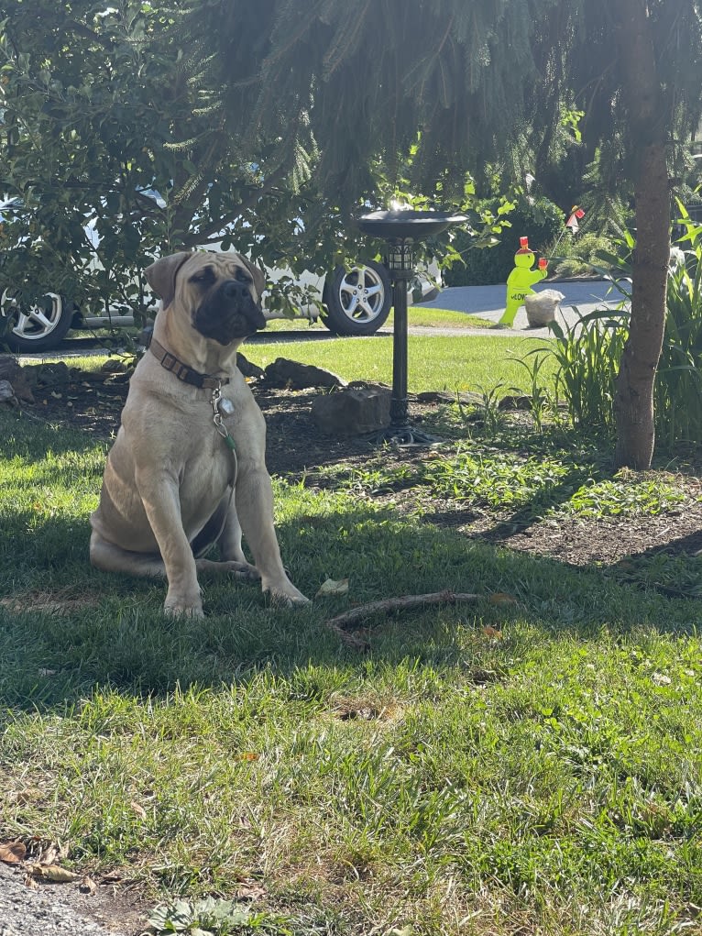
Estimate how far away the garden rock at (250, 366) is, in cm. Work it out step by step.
Edge pixels: (236, 355), (263, 376)
Physical size: about 32.6 cm
Size in the image = sqrt((263 - 236)^2 + (376 - 355)^2) = 34 px
Focal length: about 1060 px
Depth = focal length * physical size / size in the image = 1060 * 32.6 / 34 = 1016.4 cm
